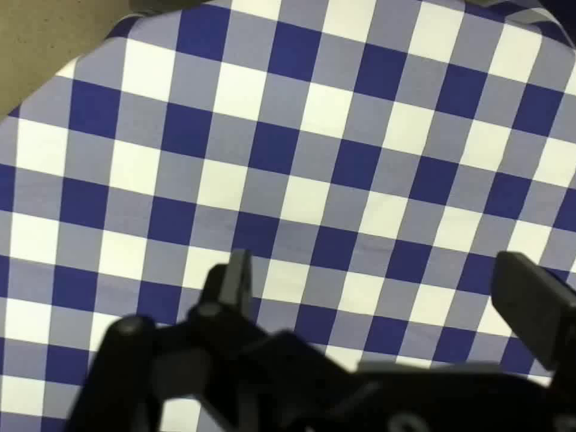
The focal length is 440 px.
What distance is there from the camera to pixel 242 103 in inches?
16.24

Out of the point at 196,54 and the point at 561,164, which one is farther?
the point at 561,164

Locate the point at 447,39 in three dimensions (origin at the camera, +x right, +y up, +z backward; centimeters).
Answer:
(14.9, 16.6, -41.3)

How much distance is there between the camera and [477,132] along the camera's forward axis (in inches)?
17.31

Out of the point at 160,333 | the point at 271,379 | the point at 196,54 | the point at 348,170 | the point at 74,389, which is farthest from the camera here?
the point at 74,389

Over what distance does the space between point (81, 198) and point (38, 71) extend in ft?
2.800

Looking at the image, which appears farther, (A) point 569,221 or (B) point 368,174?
(A) point 569,221

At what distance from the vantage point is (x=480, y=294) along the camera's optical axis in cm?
48.9

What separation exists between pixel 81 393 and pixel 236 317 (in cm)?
3.9

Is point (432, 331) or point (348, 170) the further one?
point (432, 331)

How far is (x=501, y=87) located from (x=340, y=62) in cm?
16.1

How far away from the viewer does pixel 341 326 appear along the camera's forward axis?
483 millimetres

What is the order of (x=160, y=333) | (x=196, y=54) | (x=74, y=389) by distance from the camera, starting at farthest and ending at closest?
(x=74, y=389) > (x=196, y=54) > (x=160, y=333)

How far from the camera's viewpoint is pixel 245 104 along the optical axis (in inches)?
16.24

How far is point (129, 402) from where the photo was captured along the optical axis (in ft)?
0.273

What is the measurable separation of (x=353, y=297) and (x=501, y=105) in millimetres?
246

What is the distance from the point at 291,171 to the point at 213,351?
0.339 meters

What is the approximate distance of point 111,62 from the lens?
0.394 meters

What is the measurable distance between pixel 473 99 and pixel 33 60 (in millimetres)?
1064

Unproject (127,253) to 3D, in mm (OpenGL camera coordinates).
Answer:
(-161, -38, -441)

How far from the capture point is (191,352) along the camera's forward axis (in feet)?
0.359

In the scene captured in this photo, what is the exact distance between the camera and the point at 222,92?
40.8cm

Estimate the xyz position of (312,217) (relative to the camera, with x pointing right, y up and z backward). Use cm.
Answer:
(2.5, -0.2, -44.7)
